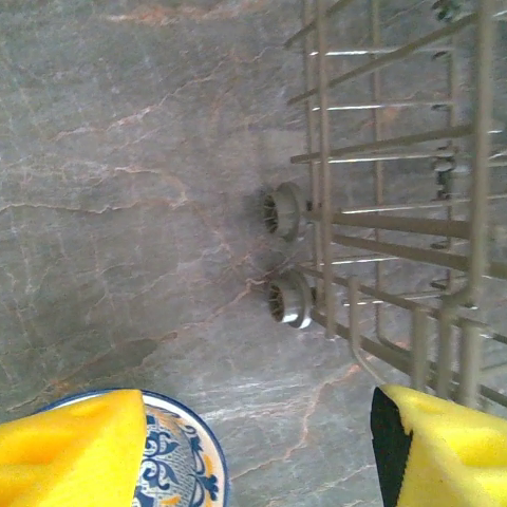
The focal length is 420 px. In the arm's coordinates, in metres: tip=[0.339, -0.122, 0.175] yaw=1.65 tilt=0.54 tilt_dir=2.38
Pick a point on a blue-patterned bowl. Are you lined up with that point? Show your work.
Blue-patterned bowl: at (183, 470)
Going straight down, the gripper lands at: (146, 291)
Offset right in the image ≈ 0.012 m
Offset up in the image ≈ -0.101 m
Image right, in the arm's axes = (cos(yaw), sin(yaw)) = (cos(1.65), sin(1.65)) = (-0.079, 0.997)
Image up, in the arm's axes = (-sin(yaw), cos(yaw)) = (-0.997, -0.079)
Move = offset right × image right + offset up × image up = 0.012 × (-0.079, 0.997) + (-0.101) × (-0.997, -0.079) = (0.100, 0.020) m
Goal = tip + move = (0.339, -0.122) + (0.100, 0.020) = (0.439, -0.102) m
Distance to move = √(0.100² + 0.020²) = 0.102 m
Lined up (within 0.02 m)? 0.102 ≥ 0.02, so no
